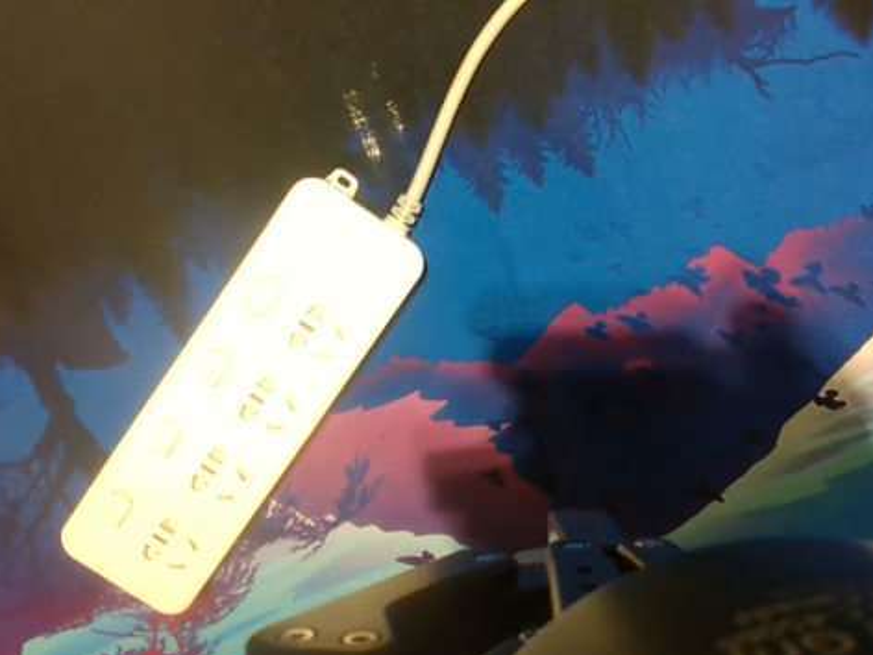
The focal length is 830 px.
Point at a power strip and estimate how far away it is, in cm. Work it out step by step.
Pixel: (328, 274)
Endpoints: (116, 585), (369, 213)
Size in pixels = √((369 - 116)² + (585 - 213)²) = 450 px
Actual size ≈ 22.8 cm
Distance from the camera = focal length · actual size / size in pixels = 830 · 22.8 / 450 = 42.1 cm
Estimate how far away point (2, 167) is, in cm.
40.6
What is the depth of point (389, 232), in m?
0.40
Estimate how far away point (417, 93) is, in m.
0.41
